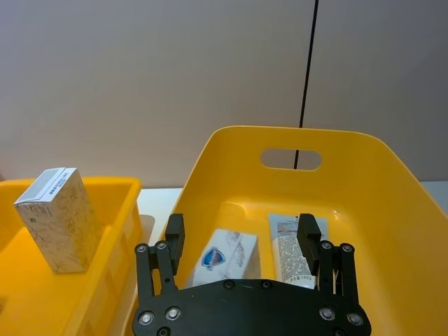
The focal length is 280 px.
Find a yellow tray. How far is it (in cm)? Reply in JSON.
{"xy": [43, 302], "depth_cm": 27.1}
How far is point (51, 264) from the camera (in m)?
0.288
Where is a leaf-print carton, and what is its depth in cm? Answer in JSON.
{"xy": [54, 210], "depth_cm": 25.1}
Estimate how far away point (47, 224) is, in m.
0.258
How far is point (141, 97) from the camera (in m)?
0.371
